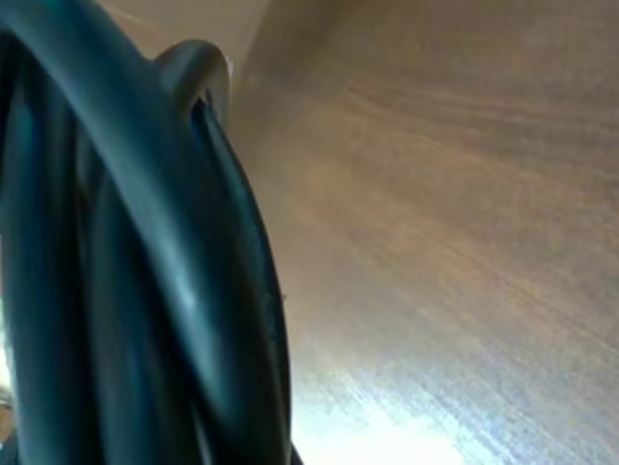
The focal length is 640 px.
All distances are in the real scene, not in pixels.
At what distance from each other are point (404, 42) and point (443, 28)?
0.045m

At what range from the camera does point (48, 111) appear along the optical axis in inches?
2.79

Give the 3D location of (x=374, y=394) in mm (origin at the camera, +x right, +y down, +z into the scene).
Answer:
(39, 100, 403)

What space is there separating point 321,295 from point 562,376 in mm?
220

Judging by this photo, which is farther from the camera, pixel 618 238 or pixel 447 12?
pixel 447 12

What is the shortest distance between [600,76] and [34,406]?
342 millimetres

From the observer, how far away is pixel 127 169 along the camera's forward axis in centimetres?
6.1

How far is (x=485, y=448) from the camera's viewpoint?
1.049 feet

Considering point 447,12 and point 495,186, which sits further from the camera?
point 447,12

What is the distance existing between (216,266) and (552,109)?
1.099ft

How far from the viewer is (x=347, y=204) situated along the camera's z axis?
1.663 feet

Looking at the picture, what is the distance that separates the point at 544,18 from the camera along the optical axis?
1.284 feet

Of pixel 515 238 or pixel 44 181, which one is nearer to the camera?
pixel 44 181

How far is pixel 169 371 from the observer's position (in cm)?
6.1

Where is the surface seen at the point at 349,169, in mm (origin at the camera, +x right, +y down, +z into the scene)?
(29, -50, 523)

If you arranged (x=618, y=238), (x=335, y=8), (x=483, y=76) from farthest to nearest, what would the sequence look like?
(x=335, y=8), (x=483, y=76), (x=618, y=238)

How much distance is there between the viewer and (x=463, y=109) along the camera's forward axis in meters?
0.426

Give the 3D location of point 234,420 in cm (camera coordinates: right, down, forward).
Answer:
(-0.7, 1.8, 6.1)

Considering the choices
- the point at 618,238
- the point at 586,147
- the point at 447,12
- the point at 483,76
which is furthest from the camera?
the point at 447,12

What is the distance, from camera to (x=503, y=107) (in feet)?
1.292

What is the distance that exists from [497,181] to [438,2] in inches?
7.22

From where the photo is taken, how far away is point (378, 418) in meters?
0.391
